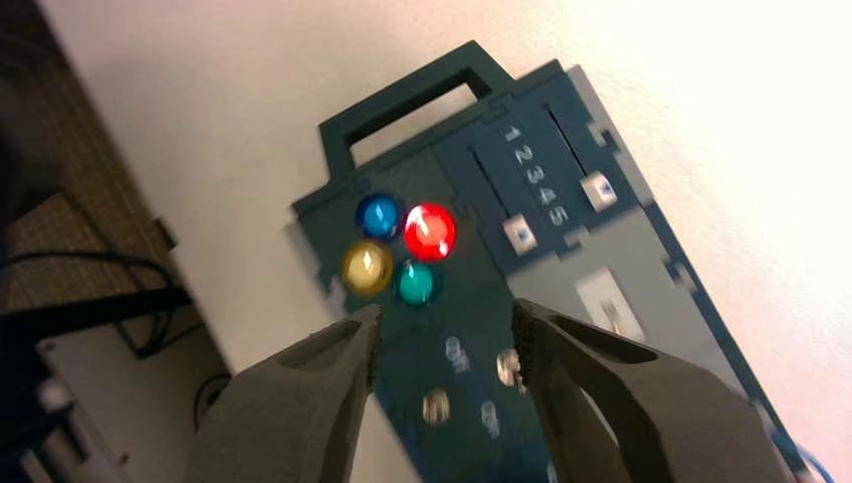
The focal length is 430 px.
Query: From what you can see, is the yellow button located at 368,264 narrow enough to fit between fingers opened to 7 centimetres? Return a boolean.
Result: True
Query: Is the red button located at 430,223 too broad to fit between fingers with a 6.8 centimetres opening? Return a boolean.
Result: False
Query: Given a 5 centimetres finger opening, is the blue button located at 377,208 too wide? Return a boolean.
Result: False
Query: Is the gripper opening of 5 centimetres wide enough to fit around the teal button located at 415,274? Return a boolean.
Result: True
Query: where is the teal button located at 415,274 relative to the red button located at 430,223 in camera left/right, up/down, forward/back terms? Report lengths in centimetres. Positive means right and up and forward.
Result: [-0.9, -3.1, -0.2]
